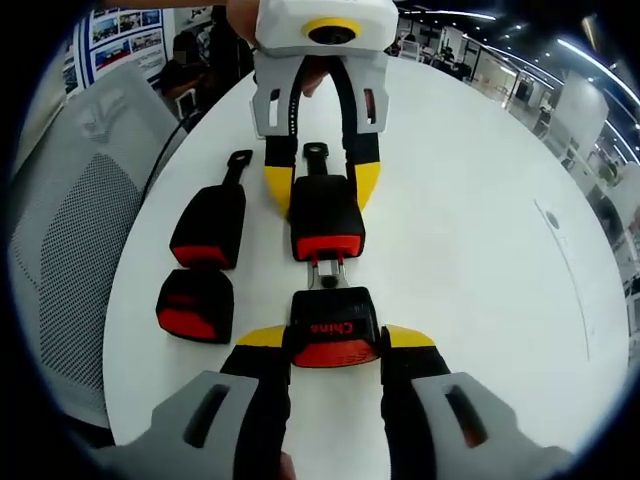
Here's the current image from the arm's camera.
Which is at less depth: the surface at 486,318 or the surface at 418,157?
Answer: The surface at 486,318
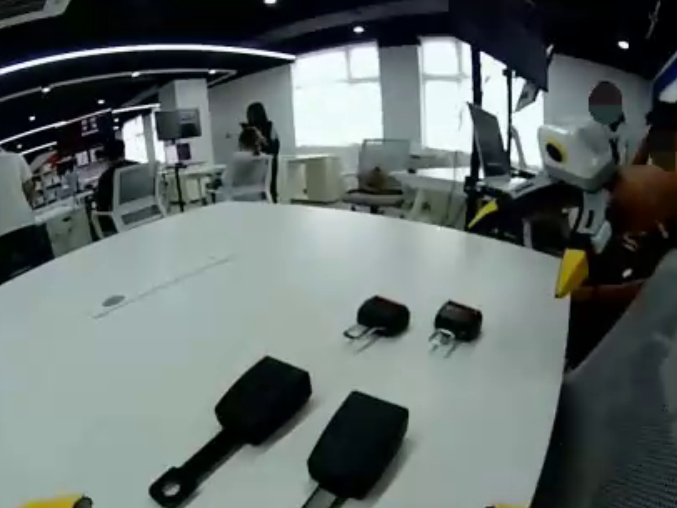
Which is at less depth: the surface at 417,280 or the surface at 59,75?
Answer: The surface at 417,280
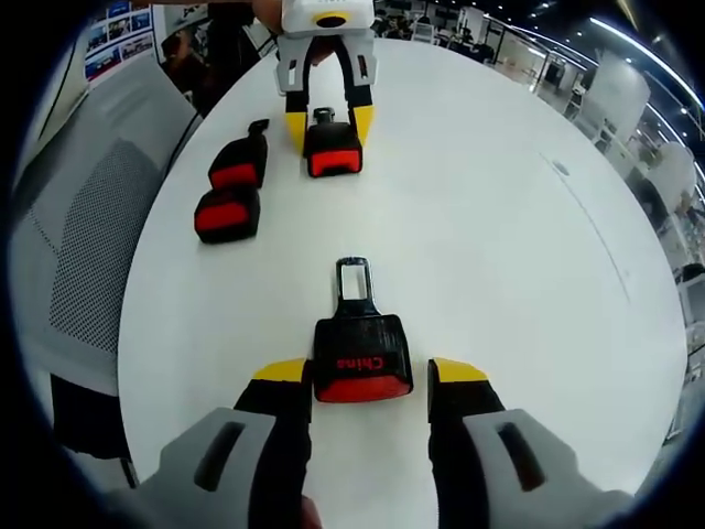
Which is at less depth: the surface at 375,348 or the surface at 484,95?
Answer: The surface at 375,348
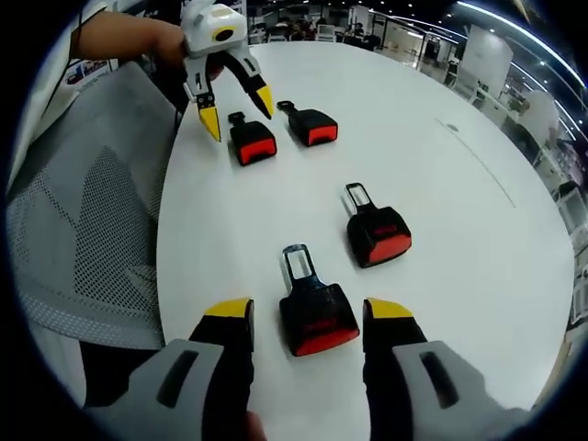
Which is at less depth: the surface at 205,252 or the surface at 342,93?
Answer: The surface at 205,252
